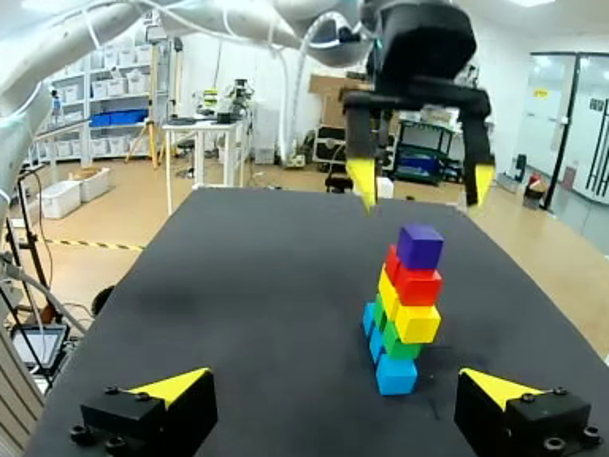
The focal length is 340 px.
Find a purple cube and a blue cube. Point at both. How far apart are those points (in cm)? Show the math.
Purple cube: at (421, 245), depth ≈ 27.0 cm
Blue cube: at (395, 375), depth ≈ 29.6 cm
Difference in the image plane ≈ 12.0 cm
Depth difference = 29.6 - 27.0 = 2.6 cm
Total distance = √(difference in the image plane² + depth difference²) = √(12.0² + 2.6²) = 12.3 cm
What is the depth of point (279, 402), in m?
0.28
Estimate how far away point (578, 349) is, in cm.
38.7
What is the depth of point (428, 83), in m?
0.26
